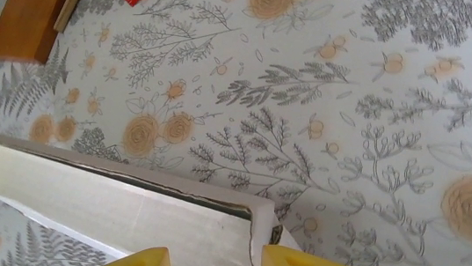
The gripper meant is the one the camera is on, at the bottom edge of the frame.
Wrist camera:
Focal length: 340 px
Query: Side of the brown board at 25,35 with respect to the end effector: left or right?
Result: Confirmed: left.
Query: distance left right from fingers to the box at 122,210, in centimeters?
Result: Estimate: 3.8 centimeters to the left.
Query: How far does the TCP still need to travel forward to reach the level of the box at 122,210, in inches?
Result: About 1.9 inches.
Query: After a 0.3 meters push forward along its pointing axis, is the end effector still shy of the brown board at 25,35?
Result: yes
